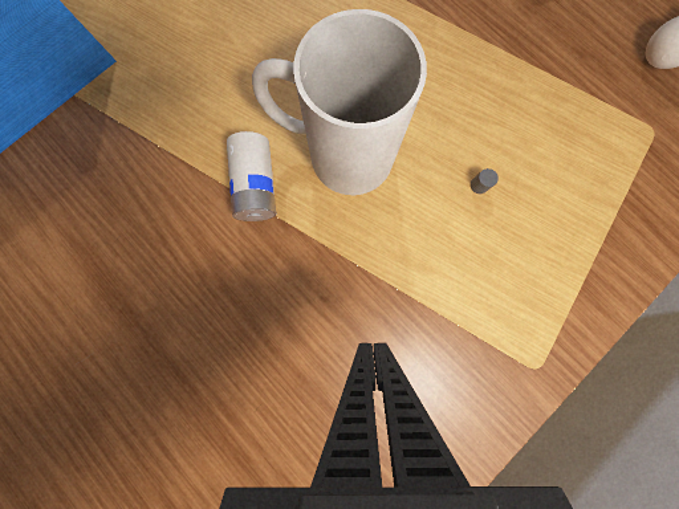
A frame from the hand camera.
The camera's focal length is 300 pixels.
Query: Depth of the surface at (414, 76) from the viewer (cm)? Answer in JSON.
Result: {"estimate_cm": 17.1}
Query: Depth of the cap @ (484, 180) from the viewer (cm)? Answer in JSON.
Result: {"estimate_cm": 23.6}
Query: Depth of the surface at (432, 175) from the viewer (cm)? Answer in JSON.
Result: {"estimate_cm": 25.4}
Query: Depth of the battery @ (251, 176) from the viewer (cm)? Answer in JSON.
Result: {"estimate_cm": 22.0}
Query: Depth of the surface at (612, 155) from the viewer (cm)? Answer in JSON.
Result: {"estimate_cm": 25.7}
